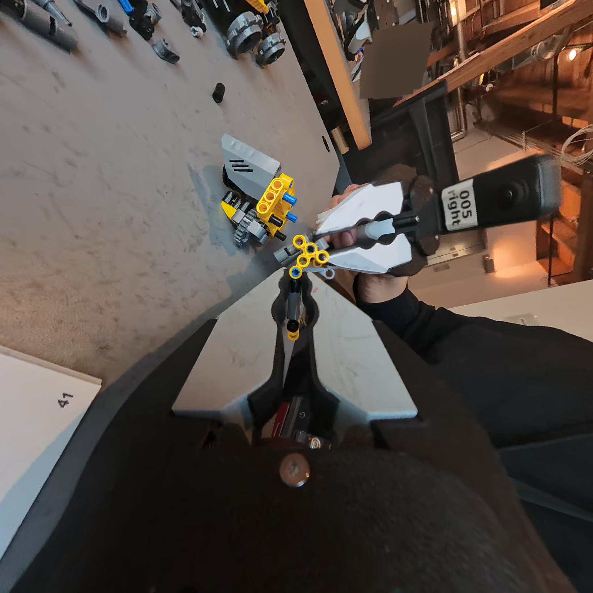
Tell me the distance from the viewpoint to pixel (246, 68). Report lengths in inches.
10.8

Pixel (27, 179) and pixel (569, 296): distance in inches?
136.3

From where the camera sits, does pixel (569, 296) lie nearer than pixel (393, 201)? Write 1 for yes and 0 for no.
0

how far is it pixel (279, 213) to pixel (393, 201)
Report lengths in inches.
3.7

depth of pixel (279, 213)
Report lengths in inches.
6.9

What's the camera depth reading for pixel (235, 247) in inches?
6.9

